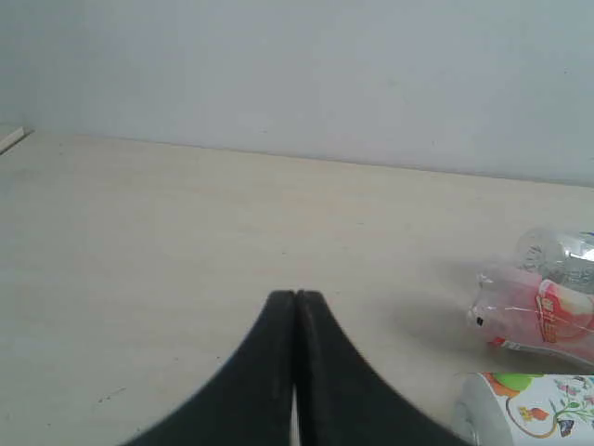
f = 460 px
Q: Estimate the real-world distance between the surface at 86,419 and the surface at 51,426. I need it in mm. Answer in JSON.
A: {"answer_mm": 21}
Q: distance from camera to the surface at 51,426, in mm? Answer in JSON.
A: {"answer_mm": 293}
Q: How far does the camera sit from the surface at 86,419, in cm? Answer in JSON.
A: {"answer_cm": 30.1}
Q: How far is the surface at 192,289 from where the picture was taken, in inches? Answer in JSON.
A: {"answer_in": 16.4}
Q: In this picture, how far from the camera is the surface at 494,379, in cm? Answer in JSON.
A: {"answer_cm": 27.3}
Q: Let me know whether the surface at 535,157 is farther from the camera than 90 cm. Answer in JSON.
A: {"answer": false}
